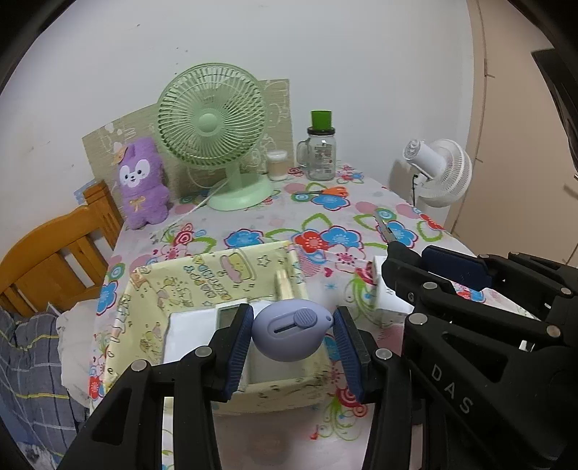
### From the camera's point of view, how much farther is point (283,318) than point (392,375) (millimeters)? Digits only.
56

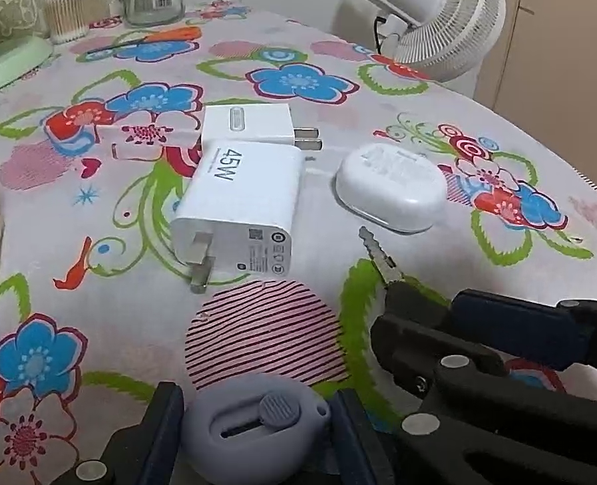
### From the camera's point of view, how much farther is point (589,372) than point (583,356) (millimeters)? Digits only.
40

